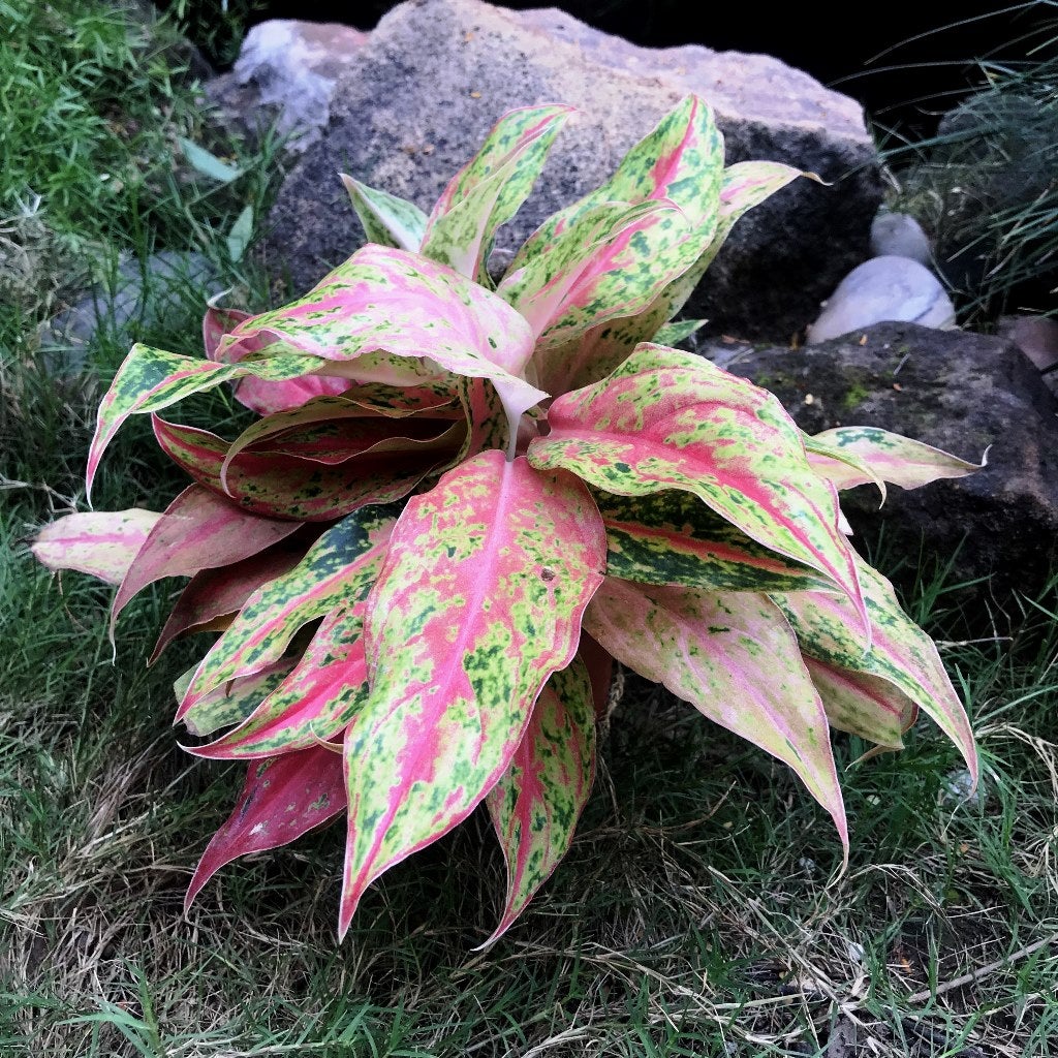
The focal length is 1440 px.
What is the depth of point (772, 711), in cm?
67.9
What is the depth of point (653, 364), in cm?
68.7
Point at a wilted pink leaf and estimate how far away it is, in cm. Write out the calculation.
Location: (703, 453)
Edge pixels: (572, 393), (851, 552)
Size in the image = sqrt((851 - 572)^2 + (552 - 393)^2) = 321 px
Physical size: about 14.4 cm
Depth = focal length * physical size / size in the image = 1440 * 14.4 / 321 = 64.6 cm
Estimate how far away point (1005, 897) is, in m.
0.791
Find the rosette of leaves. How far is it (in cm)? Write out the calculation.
Location: (504, 522)
Edge pixels: (41, 560), (968, 465)
Size in the image = sqrt((968 - 41)^2 + (560 - 465)^2) = 932 px
Physical size: about 45.6 cm
Depth = focal length * physical size / size in the image = 1440 * 45.6 / 932 = 70.5 cm
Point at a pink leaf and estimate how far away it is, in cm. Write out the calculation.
Location: (463, 650)
Edge pixels: (344, 929), (534, 476)
Size in the image = sqrt((534 - 344)^2 + (929 - 476)^2) = 491 px
Physical size: about 21.3 cm
Depth = focal length * physical size / size in the image = 1440 * 21.3 / 491 = 62.5 cm
